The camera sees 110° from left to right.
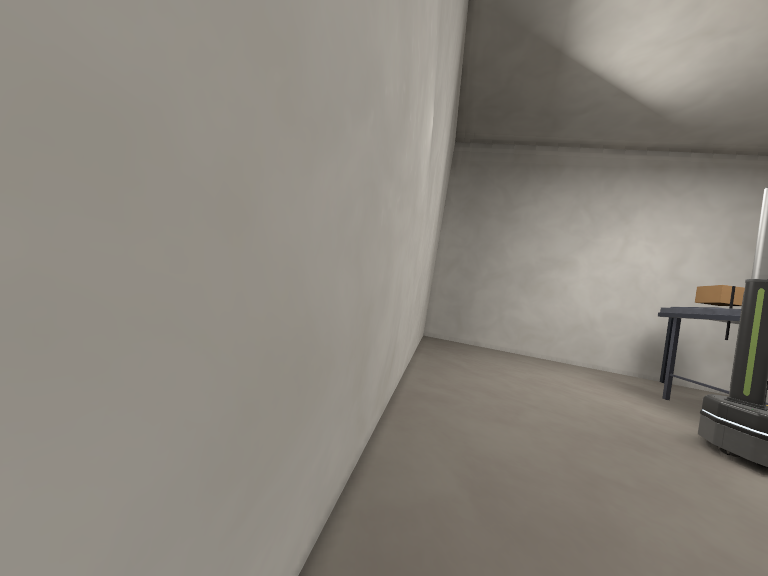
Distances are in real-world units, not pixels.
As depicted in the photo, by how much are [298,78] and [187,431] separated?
1.043 ft

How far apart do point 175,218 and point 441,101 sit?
5.528 feet

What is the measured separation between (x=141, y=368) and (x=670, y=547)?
119.0 centimetres

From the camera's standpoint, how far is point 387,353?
41.22 inches

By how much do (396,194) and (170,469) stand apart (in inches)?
27.92

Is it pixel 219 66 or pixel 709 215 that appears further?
pixel 709 215

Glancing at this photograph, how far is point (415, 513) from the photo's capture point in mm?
659

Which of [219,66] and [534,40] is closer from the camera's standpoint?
[219,66]

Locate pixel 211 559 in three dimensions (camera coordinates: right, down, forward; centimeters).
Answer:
(-15.8, 24.8, 24.7)

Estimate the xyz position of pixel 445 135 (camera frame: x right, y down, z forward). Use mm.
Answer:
(482, -1195, 2118)

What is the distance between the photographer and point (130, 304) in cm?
14.9

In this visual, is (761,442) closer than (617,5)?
Yes

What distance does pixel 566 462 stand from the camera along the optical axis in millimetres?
1026

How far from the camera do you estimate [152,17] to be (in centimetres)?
13.8

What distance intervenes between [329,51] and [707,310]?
125.97 inches

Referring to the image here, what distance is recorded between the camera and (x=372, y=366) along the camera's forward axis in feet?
2.657

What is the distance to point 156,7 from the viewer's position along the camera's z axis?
139 millimetres

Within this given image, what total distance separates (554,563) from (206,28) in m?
0.989

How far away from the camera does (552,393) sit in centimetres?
199.3

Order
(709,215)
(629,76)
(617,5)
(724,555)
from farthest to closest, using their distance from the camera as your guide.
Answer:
1. (709,215)
2. (629,76)
3. (617,5)
4. (724,555)

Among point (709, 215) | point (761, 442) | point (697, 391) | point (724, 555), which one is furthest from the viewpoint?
point (709, 215)

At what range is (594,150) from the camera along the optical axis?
3749 mm

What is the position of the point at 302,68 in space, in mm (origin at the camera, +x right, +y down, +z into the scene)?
(-79, -213, 262)
